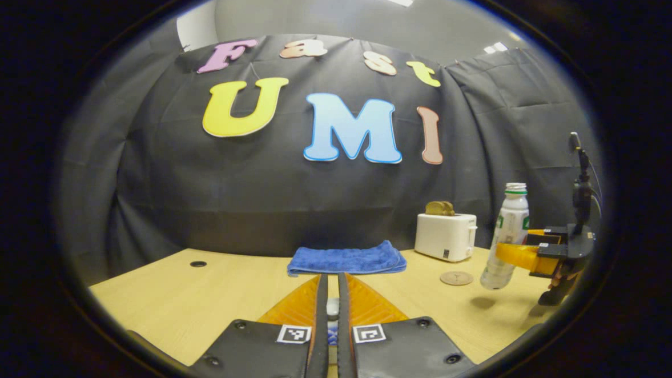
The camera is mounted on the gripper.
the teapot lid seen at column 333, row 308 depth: 0.08 metres
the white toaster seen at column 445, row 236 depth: 0.52 metres
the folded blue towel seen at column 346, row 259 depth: 0.53 metres
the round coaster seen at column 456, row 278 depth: 0.36 metres
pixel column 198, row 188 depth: 0.56 metres
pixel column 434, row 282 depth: 0.37 metres
